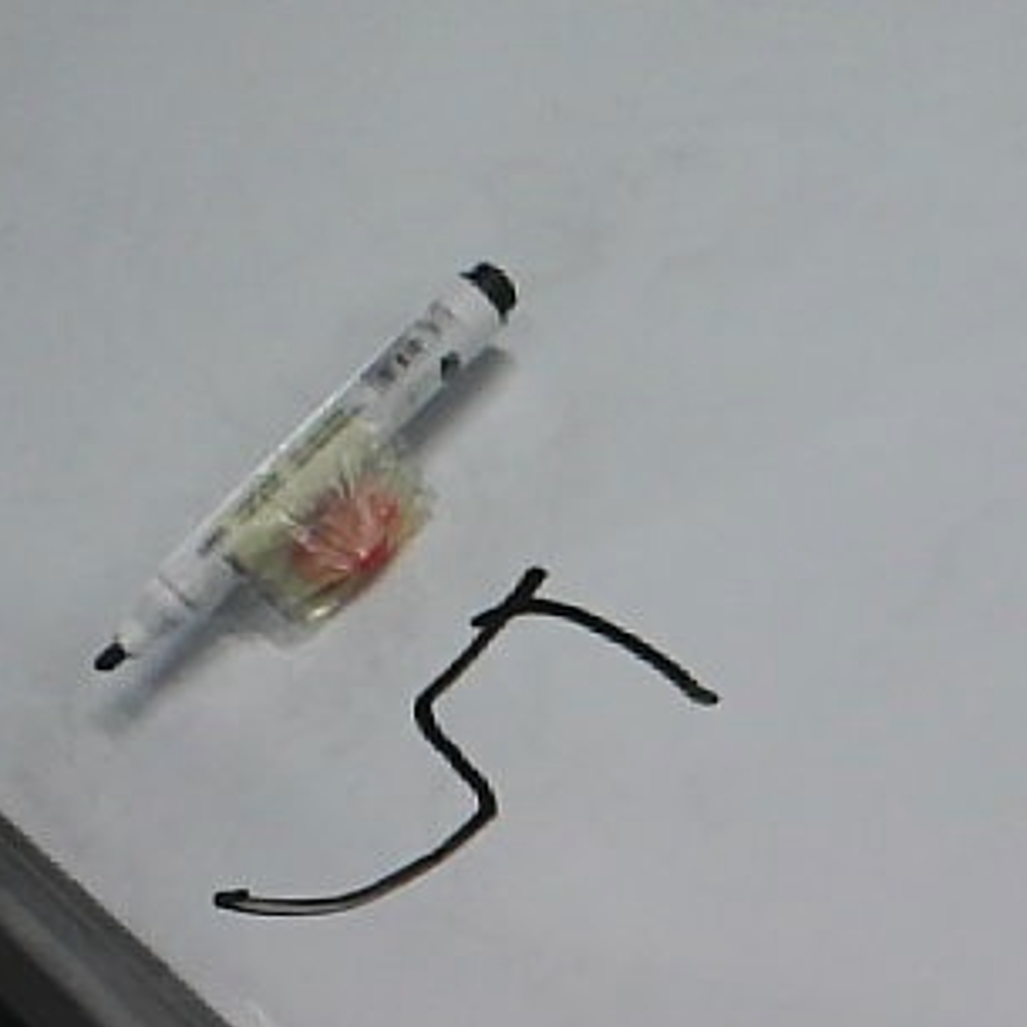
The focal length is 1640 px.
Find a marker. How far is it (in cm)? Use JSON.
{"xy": [311, 526], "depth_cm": 39.0}
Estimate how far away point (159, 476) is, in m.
0.435
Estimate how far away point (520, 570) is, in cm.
37.5
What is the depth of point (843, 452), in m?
0.355
